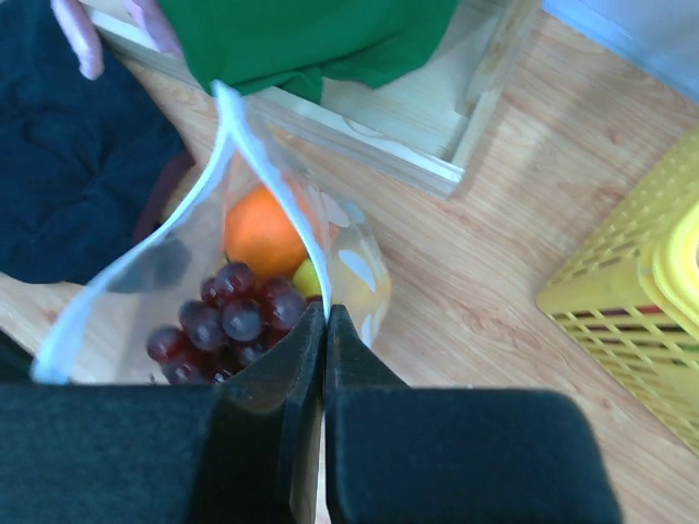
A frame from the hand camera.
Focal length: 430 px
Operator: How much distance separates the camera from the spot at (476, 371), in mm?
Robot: Its depth is about 414 millimetres.
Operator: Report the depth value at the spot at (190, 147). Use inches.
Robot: 17.8 inches from the camera.
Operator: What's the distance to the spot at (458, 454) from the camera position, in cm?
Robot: 3.0 centimetres or so.
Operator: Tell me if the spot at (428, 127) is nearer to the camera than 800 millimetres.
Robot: yep
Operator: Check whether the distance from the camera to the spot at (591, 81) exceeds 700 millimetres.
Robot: nope
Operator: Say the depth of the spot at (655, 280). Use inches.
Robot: Around 7.6 inches.
